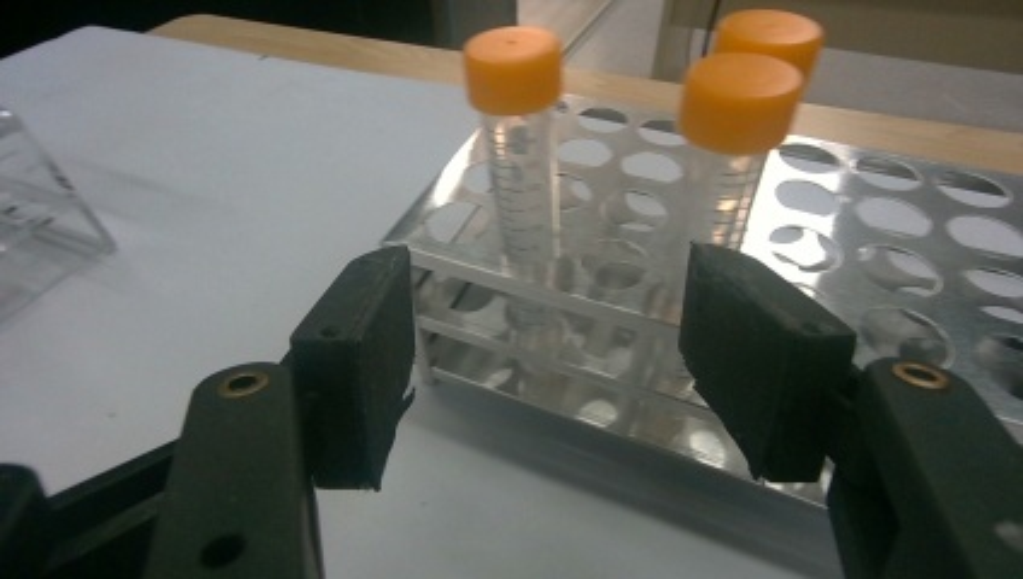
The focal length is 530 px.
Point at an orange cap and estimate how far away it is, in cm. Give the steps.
Location: (510, 54)
Opposite edges: (466, 71), (560, 71)
Apparent size = 560 - 466 = 94 px
Physical size ≈ 1.9 cm
Distance from the camera = focal length · physical size / apparent size = 530 · 1.9 / 94 = 10.7 cm
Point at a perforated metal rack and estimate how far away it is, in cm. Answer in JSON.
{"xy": [886, 230], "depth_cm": 14.5}
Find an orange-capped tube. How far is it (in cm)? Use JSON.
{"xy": [773, 32], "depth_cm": 10.5}
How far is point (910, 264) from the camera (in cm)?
13.6
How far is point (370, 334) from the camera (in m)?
0.078
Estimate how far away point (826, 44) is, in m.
1.232
